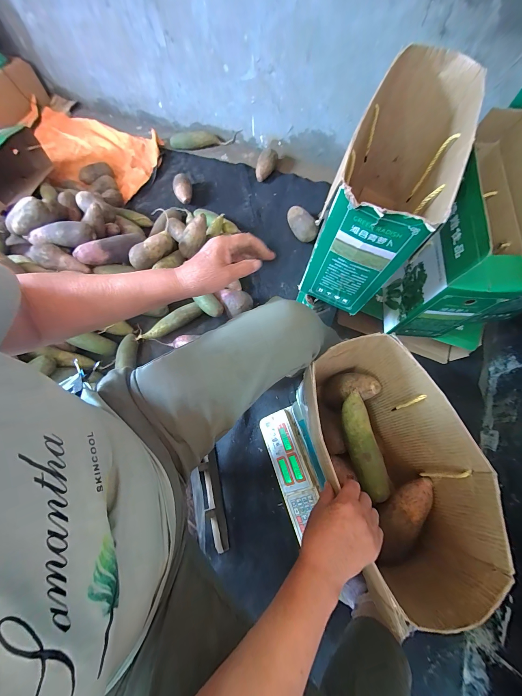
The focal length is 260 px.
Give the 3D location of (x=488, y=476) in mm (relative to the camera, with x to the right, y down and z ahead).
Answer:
(311, 175, 357)

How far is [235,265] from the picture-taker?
350 millimetres

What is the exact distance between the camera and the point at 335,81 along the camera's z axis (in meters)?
0.851

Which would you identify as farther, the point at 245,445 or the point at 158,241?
the point at 158,241

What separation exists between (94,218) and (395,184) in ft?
2.784

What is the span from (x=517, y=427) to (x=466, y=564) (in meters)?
0.396

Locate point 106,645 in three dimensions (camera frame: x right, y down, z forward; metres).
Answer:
(-0.117, 0.225, 0.198)

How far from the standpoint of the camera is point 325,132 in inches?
38.83

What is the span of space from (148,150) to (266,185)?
55.4 centimetres

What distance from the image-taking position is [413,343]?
803 millimetres

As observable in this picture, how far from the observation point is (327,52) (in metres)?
0.796

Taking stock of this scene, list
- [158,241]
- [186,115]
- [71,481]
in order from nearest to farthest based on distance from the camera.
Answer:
1. [71,481]
2. [158,241]
3. [186,115]

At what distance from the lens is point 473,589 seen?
32.7 cm

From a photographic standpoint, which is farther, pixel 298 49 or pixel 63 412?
pixel 298 49

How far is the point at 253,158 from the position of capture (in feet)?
3.769

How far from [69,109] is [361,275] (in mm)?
1654

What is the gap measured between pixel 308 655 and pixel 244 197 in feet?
3.959

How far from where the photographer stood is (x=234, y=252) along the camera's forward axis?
1.166 ft

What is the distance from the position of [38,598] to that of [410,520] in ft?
1.672

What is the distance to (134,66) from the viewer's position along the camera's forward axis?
1.009 metres

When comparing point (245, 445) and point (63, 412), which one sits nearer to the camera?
point (63, 412)

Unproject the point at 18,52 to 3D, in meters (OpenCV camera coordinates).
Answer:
(-0.964, -1.174, 1.042)

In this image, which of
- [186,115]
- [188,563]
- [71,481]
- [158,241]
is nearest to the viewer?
[71,481]
